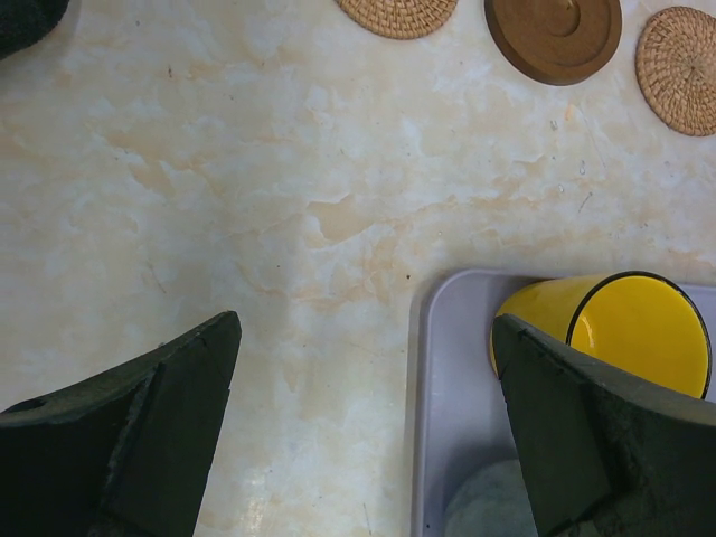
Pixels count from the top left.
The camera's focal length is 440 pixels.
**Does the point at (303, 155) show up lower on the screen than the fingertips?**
no

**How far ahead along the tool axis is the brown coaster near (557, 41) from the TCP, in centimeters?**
25.2

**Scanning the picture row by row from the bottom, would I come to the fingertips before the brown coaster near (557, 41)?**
yes

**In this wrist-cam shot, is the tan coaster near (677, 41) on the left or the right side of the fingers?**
right

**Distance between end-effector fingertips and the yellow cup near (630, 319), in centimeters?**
19.7

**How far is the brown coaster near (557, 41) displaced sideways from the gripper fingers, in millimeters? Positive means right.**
139

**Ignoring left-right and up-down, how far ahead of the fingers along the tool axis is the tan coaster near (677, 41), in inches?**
11.2

